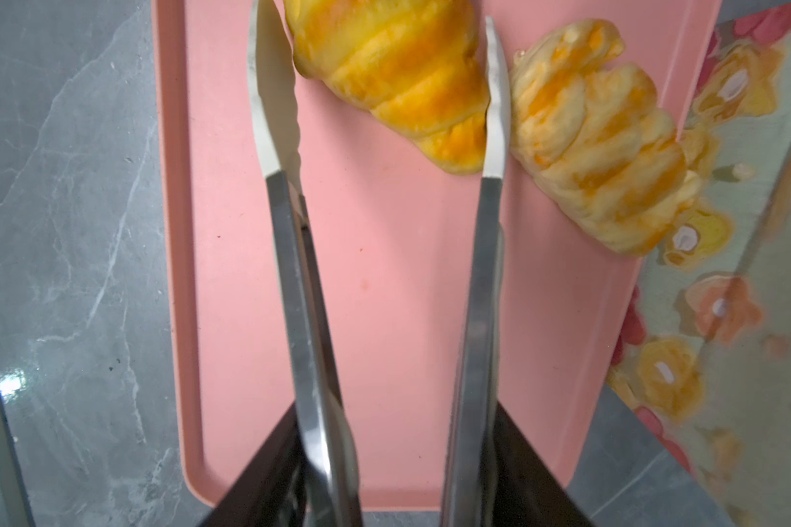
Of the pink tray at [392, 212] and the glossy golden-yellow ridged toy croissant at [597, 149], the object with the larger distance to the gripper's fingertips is the glossy golden-yellow ridged toy croissant.
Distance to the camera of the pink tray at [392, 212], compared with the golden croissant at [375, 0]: farther.
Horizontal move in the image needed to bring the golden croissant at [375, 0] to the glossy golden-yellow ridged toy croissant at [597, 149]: right.
